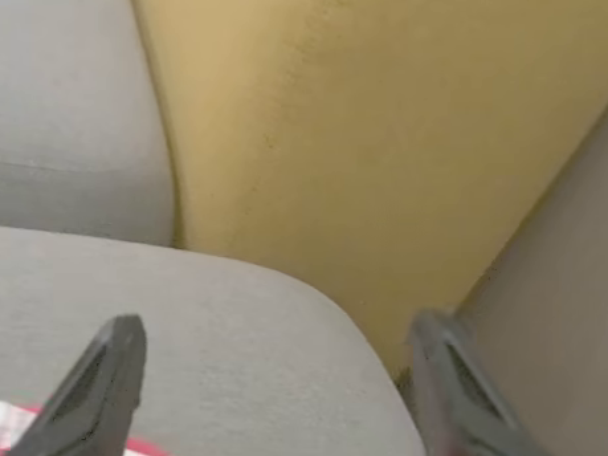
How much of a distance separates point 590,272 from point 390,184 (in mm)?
201

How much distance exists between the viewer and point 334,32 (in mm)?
473

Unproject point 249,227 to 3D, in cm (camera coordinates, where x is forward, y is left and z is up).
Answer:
(56.3, 4.7, 0.0)

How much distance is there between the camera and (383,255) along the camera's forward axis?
0.605 meters

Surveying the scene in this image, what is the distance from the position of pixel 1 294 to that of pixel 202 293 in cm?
12.2

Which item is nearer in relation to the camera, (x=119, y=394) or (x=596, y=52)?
(x=119, y=394)

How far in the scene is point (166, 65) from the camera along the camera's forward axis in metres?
0.739

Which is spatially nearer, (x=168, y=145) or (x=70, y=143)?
(x=70, y=143)

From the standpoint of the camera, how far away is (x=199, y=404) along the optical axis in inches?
12.92

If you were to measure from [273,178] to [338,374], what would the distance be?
0.641 feet

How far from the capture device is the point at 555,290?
0.625 m

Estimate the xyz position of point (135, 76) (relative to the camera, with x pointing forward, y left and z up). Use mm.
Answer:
(655, 168, 151)

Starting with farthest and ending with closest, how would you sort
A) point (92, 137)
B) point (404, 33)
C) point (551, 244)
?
point (551, 244) → point (92, 137) → point (404, 33)

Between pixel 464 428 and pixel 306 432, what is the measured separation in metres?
0.280

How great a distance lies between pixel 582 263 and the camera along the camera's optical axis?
60.2 cm

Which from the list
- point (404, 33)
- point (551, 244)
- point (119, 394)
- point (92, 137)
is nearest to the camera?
point (119, 394)

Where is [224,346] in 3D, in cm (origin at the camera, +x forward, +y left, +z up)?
(37.6, 4.7, -7.0)

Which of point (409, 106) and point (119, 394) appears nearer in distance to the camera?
point (119, 394)

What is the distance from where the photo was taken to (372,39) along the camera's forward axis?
47.5 centimetres

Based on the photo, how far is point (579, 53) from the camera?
0.520 m

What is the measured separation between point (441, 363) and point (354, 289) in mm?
533

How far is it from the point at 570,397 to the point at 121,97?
493 mm

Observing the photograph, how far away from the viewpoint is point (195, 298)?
40.3cm
